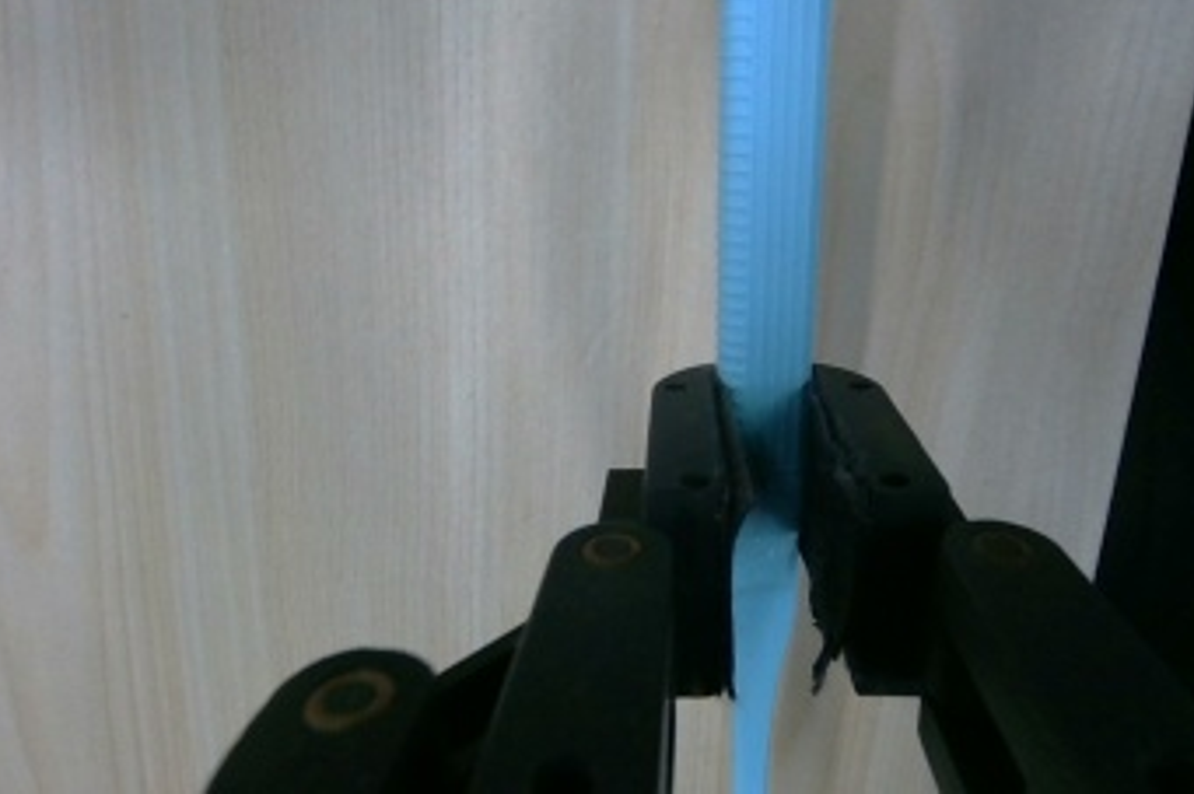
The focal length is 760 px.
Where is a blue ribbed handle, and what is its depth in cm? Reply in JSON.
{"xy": [772, 166], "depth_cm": 8.0}
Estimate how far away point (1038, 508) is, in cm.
17.2
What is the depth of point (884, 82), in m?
0.15
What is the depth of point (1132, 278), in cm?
15.9
